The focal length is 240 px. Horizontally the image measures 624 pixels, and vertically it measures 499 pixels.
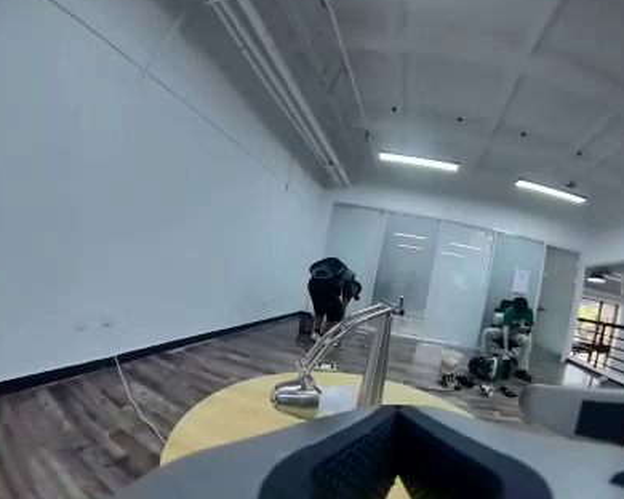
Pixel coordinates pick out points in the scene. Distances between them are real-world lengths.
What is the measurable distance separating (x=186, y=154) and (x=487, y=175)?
5.094 m

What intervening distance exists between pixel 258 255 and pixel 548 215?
5558 millimetres

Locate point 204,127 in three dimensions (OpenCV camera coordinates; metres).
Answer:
(-1.131, -1.221, 2.422)

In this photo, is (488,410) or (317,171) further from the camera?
(317,171)

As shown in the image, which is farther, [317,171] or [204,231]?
[317,171]

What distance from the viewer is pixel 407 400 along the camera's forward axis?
1.640 ft

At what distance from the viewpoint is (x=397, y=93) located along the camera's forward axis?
3437mm

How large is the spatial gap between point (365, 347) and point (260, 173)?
9.384ft

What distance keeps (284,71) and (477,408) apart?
383.4 centimetres

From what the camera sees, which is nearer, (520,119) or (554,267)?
(520,119)

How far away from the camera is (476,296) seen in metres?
3.800

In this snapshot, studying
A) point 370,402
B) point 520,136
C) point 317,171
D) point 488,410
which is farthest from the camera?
point 317,171

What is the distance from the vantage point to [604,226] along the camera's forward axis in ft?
8.171

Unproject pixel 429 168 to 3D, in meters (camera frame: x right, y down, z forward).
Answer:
(2.354, -1.791, 4.590)

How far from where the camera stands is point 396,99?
3.585 m

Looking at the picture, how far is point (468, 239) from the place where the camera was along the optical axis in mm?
4058

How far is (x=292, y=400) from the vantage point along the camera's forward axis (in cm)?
31.9

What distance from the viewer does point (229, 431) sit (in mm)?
362

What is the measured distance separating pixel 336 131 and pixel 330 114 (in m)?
0.452

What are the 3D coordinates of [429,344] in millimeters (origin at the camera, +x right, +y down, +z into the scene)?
(2063, 1736, 3763)

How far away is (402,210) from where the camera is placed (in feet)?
15.339

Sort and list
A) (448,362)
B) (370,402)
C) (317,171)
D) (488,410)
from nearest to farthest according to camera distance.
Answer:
(370,402) < (488,410) < (448,362) < (317,171)

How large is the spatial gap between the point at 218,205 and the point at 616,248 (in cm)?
642.9
